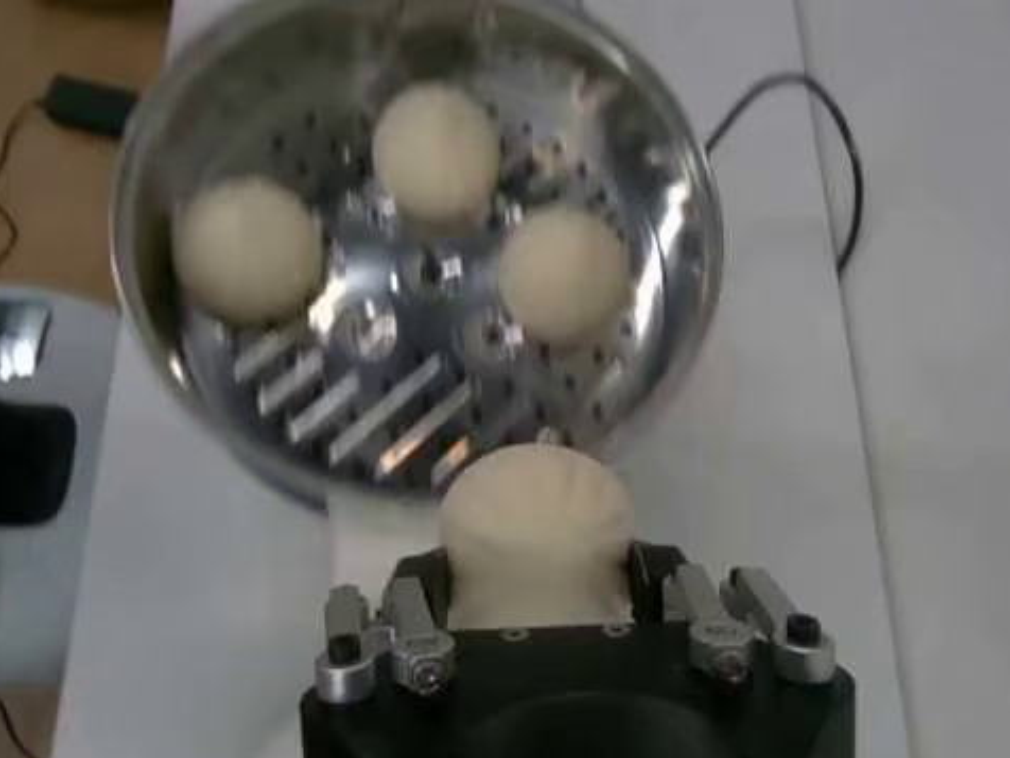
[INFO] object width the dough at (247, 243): 3 in
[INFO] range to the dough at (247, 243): 14 in
